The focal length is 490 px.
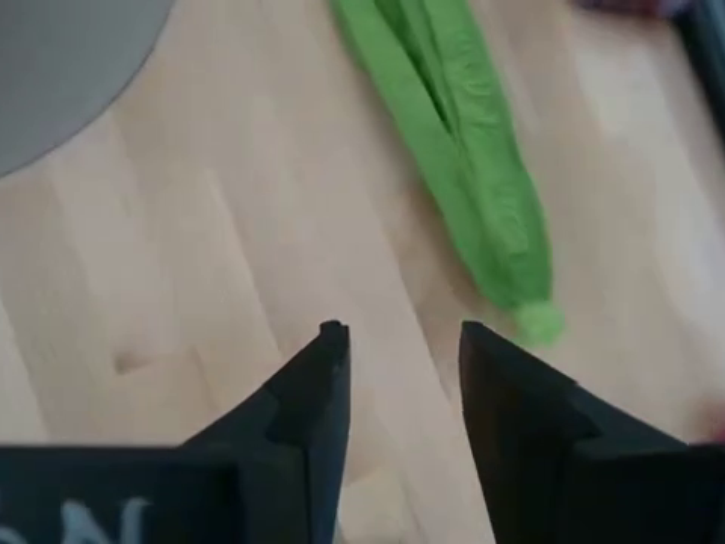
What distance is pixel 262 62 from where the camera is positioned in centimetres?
32.1

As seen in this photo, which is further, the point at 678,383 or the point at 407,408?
the point at 678,383

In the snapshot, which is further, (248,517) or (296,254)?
(296,254)

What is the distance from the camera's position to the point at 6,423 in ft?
0.87

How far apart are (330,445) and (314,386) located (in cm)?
1.1

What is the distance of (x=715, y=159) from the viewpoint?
0.38m

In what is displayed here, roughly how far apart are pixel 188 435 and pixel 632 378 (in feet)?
0.96

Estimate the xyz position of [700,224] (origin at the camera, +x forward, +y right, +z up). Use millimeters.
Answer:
(370, 252, 36)

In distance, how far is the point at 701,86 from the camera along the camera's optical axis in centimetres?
38.7

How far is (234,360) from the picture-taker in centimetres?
29.2

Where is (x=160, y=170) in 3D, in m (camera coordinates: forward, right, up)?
(0.298, -0.125, 0.063)

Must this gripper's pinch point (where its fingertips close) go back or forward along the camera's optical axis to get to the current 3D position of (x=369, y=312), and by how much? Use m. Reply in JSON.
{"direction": "forward", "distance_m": 0.201}

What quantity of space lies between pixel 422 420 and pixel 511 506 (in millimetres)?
238

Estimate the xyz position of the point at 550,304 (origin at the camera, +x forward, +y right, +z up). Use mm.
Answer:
(289, 110, -19)

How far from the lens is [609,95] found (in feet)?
1.21

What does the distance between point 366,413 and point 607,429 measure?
0.25 m

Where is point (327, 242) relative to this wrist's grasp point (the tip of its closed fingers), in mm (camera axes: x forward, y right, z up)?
(202, -30, 37)

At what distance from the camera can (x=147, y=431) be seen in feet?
0.91

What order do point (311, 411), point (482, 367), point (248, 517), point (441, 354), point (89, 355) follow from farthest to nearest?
1. point (441, 354)
2. point (89, 355)
3. point (482, 367)
4. point (311, 411)
5. point (248, 517)

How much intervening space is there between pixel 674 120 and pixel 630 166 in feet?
0.19

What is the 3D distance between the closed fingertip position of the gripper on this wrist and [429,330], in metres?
0.21

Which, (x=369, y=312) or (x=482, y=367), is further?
(x=369, y=312)

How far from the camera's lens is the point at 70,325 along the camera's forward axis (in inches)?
10.90

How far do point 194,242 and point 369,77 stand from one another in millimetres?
161

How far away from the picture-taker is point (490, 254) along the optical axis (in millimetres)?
292

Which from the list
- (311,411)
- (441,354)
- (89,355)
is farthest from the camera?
(441,354)

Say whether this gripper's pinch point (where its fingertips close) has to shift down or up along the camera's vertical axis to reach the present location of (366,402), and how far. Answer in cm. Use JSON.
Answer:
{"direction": "down", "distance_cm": 6.2}
